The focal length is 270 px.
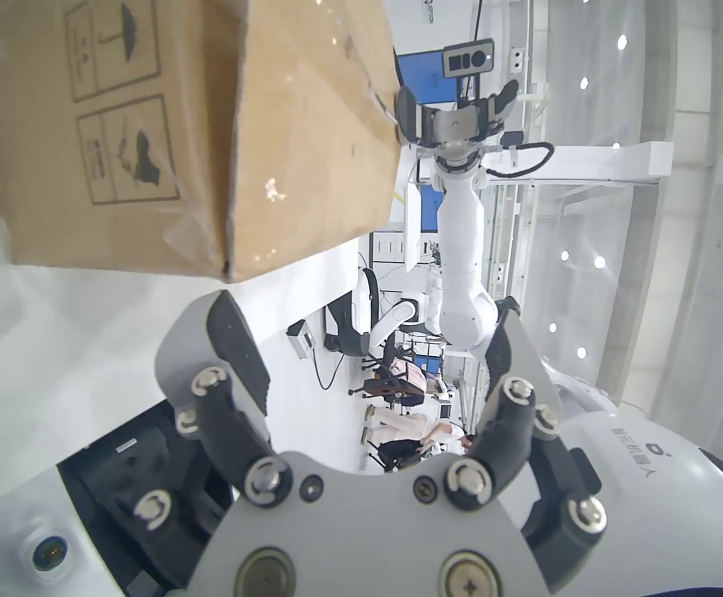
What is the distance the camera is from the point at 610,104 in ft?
15.368

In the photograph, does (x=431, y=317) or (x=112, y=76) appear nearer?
(x=112, y=76)

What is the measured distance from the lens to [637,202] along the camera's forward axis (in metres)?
5.093

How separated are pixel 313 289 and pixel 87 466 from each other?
588 millimetres

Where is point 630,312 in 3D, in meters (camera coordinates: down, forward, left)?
(0.301, 5.466, -5.572)

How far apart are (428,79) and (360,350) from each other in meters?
4.184

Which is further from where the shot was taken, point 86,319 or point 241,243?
point 86,319

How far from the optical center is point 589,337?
6.056 meters

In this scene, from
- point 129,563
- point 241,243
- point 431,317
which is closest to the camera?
point 241,243

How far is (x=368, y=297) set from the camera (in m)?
2.118

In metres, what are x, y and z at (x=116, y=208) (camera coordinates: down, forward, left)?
(-0.035, 0.100, 0.099)

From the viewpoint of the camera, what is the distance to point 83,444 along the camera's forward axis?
0.597ft

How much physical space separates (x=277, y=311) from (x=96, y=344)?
8.83 inches

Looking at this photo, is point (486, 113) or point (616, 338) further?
point (616, 338)

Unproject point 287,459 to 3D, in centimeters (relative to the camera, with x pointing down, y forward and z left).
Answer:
(4.0, 6.5, 2.0)

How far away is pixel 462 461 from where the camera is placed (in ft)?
0.204

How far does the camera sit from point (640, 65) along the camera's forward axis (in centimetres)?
398.0

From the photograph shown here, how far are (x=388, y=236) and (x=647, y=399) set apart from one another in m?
6.791

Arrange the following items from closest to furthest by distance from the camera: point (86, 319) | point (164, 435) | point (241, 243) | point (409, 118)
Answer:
point (241, 243), point (86, 319), point (409, 118), point (164, 435)

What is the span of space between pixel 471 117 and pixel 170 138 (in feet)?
1.134

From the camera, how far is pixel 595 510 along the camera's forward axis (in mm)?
61

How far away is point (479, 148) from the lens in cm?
36.2

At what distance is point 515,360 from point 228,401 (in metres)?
0.092
